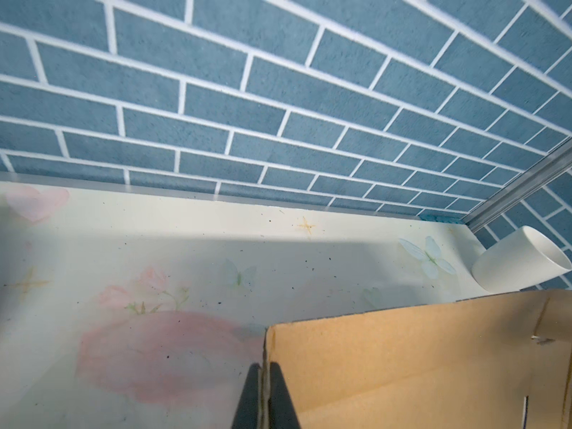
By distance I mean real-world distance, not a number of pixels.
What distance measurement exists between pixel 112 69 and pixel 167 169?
0.123 metres

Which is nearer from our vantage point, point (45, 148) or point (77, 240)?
point (77, 240)

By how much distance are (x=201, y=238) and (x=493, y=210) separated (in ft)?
2.234

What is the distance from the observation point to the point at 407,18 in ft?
0.891

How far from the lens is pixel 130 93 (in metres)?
0.247

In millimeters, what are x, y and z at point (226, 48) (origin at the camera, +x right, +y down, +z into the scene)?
(-61, -153, 243)

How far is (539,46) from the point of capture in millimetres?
344

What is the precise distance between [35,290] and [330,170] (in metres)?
0.392

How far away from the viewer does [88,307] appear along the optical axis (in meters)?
0.202

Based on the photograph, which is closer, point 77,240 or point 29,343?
point 29,343

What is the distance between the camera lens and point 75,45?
0.208 m

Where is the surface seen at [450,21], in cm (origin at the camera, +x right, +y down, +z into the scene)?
(17.4, -19.2, 28.9)

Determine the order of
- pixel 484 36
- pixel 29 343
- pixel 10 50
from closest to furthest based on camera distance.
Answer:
pixel 29 343 → pixel 10 50 → pixel 484 36

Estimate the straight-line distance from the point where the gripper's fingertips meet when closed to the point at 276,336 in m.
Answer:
0.016

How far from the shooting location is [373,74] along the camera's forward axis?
308 millimetres

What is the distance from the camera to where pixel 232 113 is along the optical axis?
29.2 cm

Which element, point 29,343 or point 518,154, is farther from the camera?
point 518,154

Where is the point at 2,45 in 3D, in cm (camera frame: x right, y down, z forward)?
(-24.3, -13.7, 19.3)

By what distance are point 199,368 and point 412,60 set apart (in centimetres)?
38.7

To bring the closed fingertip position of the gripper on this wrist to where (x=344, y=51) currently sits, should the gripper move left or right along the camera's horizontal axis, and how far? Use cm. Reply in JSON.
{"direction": "right", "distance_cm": 7.0}

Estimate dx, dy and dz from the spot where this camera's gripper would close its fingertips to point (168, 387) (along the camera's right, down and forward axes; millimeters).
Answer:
(-90, 80, 95)

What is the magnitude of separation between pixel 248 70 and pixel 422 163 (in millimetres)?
349

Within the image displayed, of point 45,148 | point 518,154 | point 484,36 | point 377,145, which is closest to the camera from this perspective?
point 45,148

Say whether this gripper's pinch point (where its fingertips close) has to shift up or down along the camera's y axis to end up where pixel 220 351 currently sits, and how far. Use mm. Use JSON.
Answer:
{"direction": "down", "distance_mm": 67}

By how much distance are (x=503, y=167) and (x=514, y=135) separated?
0.302 ft

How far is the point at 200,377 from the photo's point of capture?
199mm

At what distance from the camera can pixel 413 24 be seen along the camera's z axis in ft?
0.914
